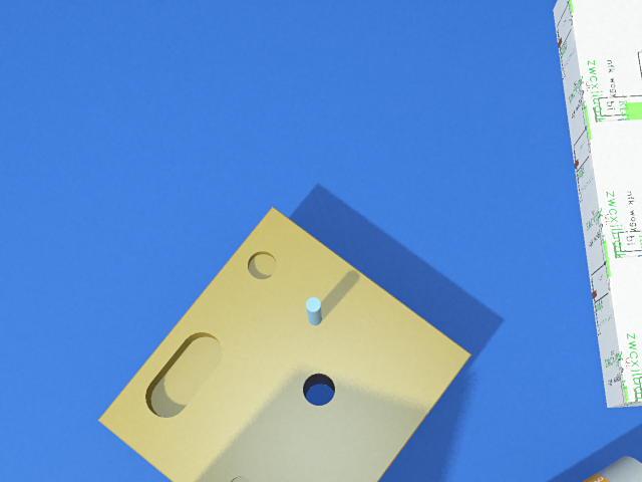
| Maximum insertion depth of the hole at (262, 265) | 0.5 cm |
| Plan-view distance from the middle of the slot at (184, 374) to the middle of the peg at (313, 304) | 6.0 cm |
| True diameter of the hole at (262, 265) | 1.3 cm |
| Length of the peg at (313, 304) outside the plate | 3.2 cm |
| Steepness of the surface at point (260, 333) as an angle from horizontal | 0° |
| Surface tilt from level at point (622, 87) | 0° |
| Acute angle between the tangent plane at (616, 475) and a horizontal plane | 66° |
